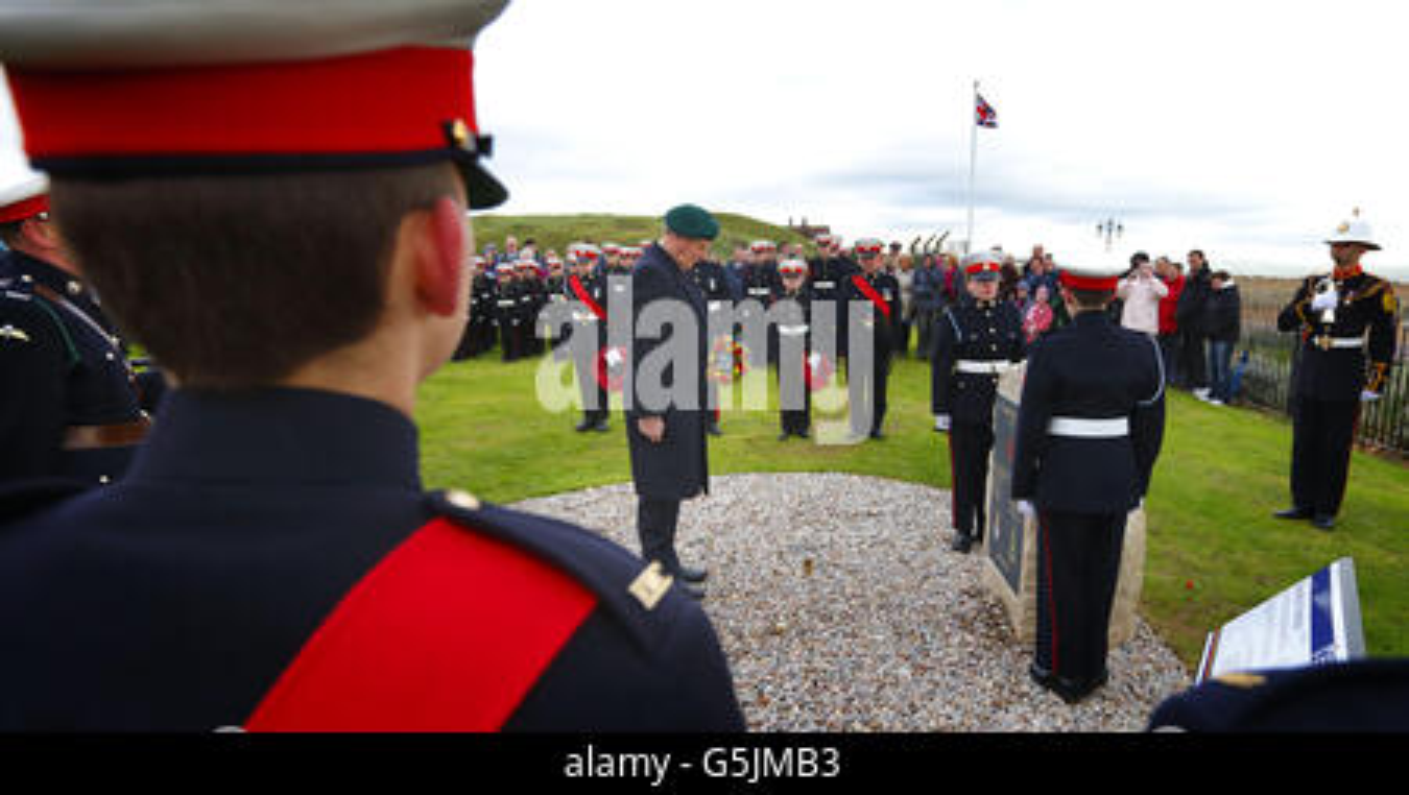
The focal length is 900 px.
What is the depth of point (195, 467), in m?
1.187
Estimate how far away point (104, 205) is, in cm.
113.3
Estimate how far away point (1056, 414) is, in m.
3.571
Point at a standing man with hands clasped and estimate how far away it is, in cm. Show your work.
Pixel: (1084, 471)
Edge pixels: (1066, 699), (1103, 267)
Apparent span = √((1103 - 1066)² + (699 - 267)²) = 434 px
Real span ≈ 170.1 cm
Distance = focal length × real span / apparent span = 900 × 170.1 / 434 = 352.7 cm
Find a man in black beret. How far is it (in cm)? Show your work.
Pixel: (687, 402)
Edge pixels: (668, 574), (677, 208)
Apparent span = √((677 - 668)² + (574 - 208)²) = 366 px
Real span ≈ 180.1 cm
Distance = focal length × real span / apparent span = 900 × 180.1 / 366 = 442.9 cm
